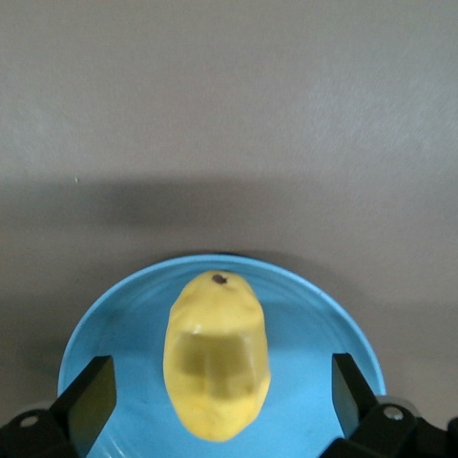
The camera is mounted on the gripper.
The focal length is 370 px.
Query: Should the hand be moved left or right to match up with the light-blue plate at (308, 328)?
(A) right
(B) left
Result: (A)
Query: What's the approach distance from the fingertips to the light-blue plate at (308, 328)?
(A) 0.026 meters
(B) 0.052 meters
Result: (B)
